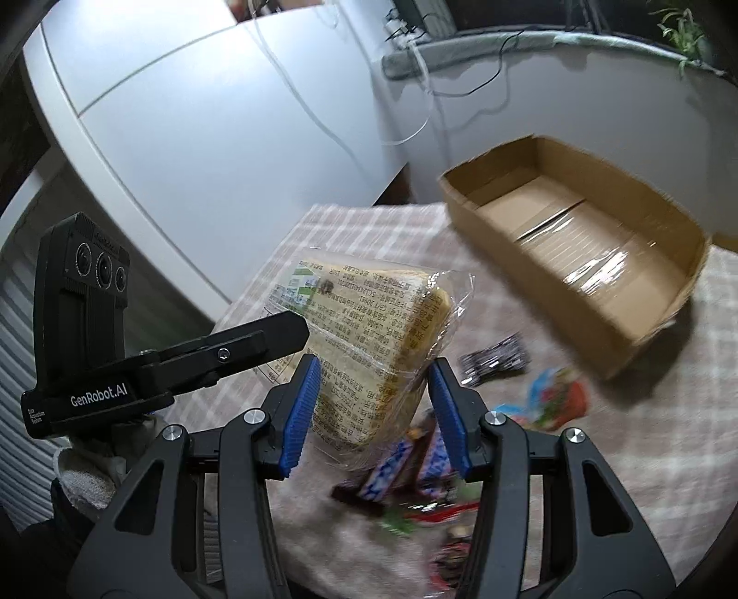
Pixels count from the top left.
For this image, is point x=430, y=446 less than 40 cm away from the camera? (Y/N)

Y

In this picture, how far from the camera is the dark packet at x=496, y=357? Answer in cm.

20.0

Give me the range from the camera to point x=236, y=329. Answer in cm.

10.6

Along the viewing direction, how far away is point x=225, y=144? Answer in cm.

35.8

